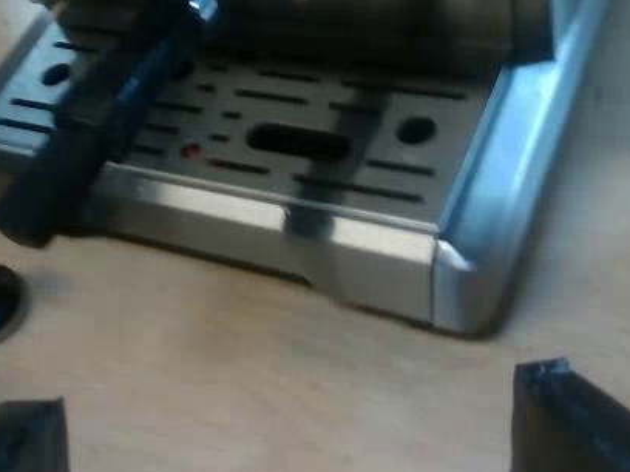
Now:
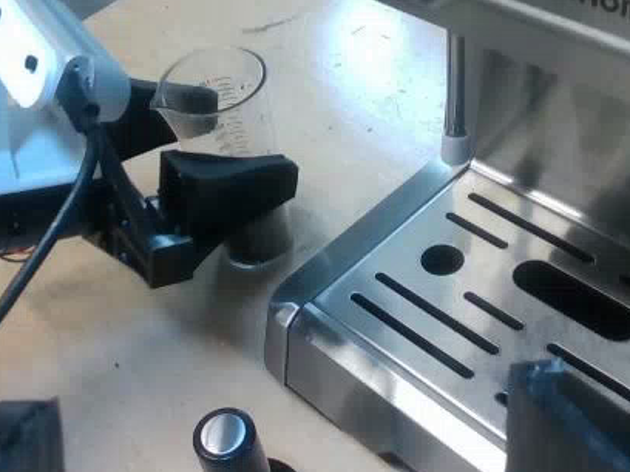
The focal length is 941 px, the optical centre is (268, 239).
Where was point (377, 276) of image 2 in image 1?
[13, 102]
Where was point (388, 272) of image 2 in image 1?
[20, 96]
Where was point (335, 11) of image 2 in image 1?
out of view
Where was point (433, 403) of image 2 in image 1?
hidden
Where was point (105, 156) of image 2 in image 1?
out of view
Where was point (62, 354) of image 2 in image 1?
out of view
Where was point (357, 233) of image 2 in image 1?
out of view
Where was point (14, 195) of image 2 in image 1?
out of view
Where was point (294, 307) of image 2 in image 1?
out of view
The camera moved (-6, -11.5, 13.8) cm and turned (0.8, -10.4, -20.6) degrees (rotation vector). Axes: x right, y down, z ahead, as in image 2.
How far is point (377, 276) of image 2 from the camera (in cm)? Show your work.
In image 1: (13, 102)
Lens distortion: small
Without the rotation = (13, 102) rotated by (-0.8, 10.4, 20.6) degrees = (246, 70)
Parallax in y = 70 - 276 = -206 px
Pixels from centre = 70 - 239 = -169 px
Depth = (focal length * move down - pixels from centre * move ahead) / parallax = (941 * (-11.5) - (-169) * 13.8) / (-206) = (-10821.5 - (-2332.2)) / (-206) = -8489.3 / (-206) = 41.2 cm
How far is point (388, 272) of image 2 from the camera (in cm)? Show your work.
In image 1: (20, 96)
Lens distortion: small
Without the rotation = (20, 96) rotated by (-0.8, 10.4, 20.6) degrees = (254, 67)
Parallax in y = 67 - 272 = -205 px
Pixels from centre = 67 - 239 = -172 px
Depth = (focal length * move down - pixels from centre * move ahead) / parallax = (941 * (-11.5) - (-172) * 13.8) / (-205) = (-10821.5 - (-2373.6)) / (-205) = -8447.9 / (-205) = 41.2 cm
